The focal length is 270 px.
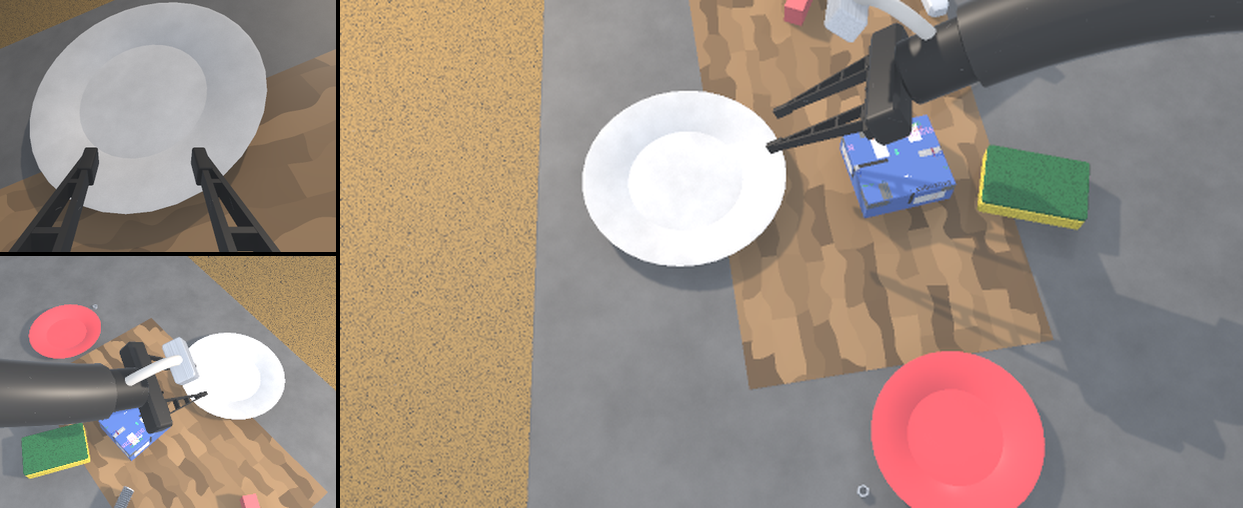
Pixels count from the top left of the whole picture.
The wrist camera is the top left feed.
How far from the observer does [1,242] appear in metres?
0.214

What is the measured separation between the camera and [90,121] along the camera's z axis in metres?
0.245

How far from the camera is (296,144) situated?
200 millimetres

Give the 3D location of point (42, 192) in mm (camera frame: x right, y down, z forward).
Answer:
(-108, 58, 227)

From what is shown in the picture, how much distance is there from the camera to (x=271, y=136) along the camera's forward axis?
20.7 cm

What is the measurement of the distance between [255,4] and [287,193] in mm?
183

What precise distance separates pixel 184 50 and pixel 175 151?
0.103 metres

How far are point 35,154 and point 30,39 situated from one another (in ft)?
0.583

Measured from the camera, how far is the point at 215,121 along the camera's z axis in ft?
0.693

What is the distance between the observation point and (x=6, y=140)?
0.864 ft

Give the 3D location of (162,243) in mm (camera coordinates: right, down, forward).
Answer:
(-5, 82, 189)

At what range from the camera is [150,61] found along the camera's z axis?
261 millimetres

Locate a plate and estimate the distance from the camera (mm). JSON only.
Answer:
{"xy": [149, 104], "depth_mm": 239}

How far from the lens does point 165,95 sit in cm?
23.9

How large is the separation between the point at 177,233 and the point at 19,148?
0.173 meters
